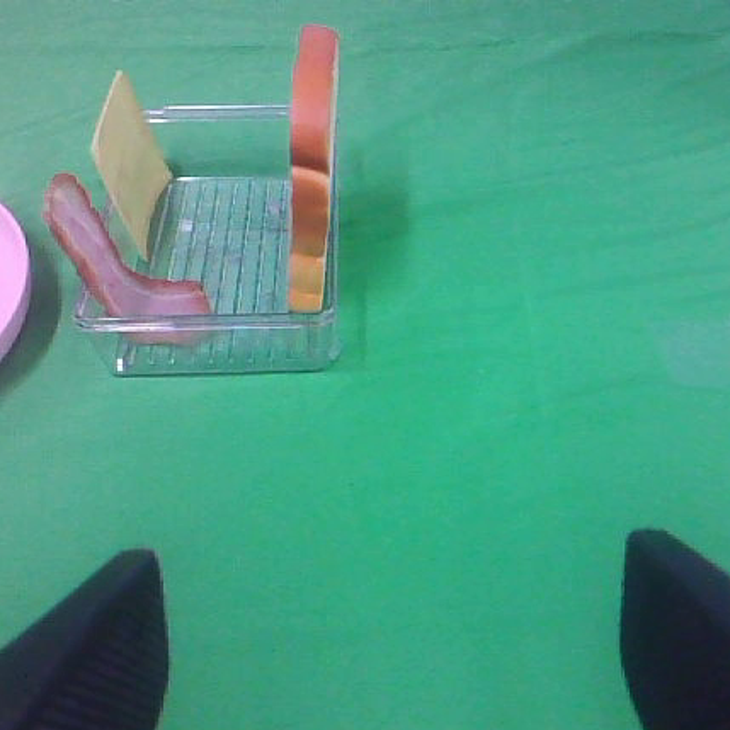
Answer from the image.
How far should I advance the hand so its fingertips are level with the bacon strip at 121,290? roughly 361 millimetres
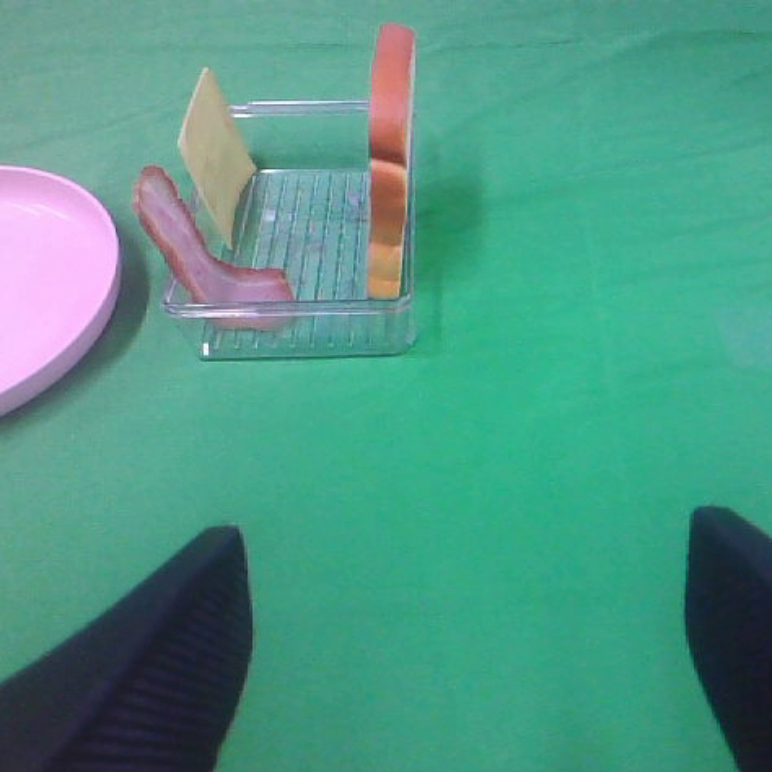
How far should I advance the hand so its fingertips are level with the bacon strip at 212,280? roughly 366 millimetres
